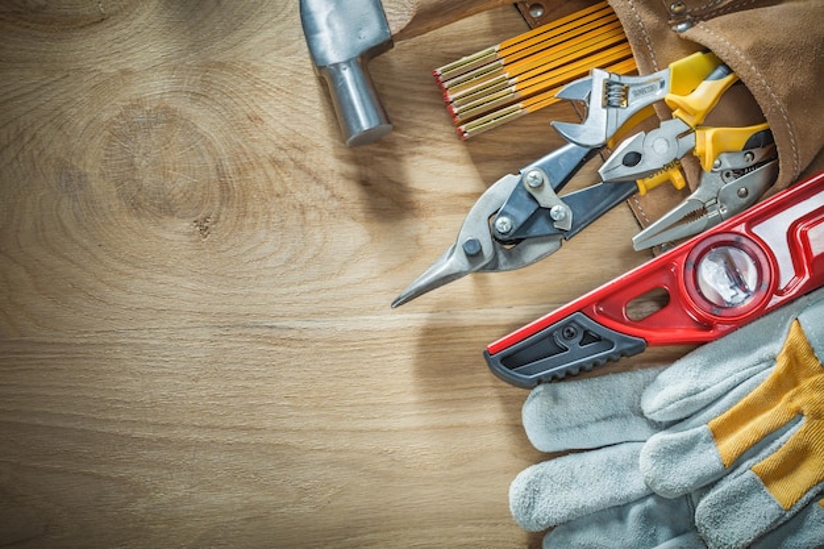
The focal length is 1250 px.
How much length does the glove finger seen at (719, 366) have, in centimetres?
11.0 centimetres
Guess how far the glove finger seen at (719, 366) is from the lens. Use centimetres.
65.0 centimetres
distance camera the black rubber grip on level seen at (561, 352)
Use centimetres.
65.6 centimetres
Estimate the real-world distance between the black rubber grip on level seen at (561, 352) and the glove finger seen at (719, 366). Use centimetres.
8.2 centimetres
